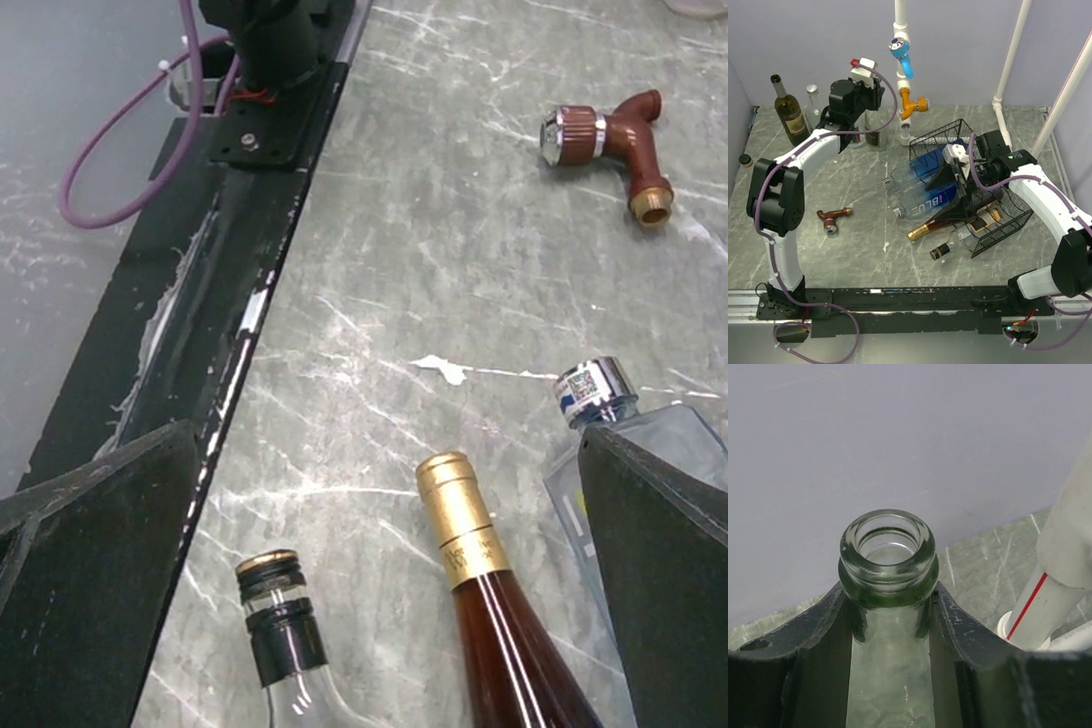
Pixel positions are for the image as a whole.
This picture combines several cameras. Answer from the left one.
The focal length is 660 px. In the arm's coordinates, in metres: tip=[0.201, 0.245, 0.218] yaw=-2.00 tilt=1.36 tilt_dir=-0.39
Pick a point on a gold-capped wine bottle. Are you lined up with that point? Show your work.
Gold-capped wine bottle: pixel (481, 593)
Going straight down, the gripper lands at: (451, 574)
Gap right in the picture ≈ 0.014 m
Gap up in the picture ≈ -0.009 m
Picture right, in the arm's axes = (cos(yaw), sin(yaw)) = (cos(-2.00), sin(-2.00)) = (-0.416, -0.909)
Picture up, in the arm's axes = (-sin(yaw), cos(yaw)) = (0.909, -0.416)
Move = gap right × picture right + gap up × picture up = 0.014 × (-0.416, -0.909) + (-0.009) × (0.909, -0.416) = (-0.014, -0.009) m
Goal = tip + move = (0.201, 0.245) + (-0.014, -0.009) = (0.187, 0.236) m
Length of the move = √((-0.014)² + (-0.009)²) = 0.017 m
Lined up (within 0.02 m)? 0.017 < 0.02, so yes
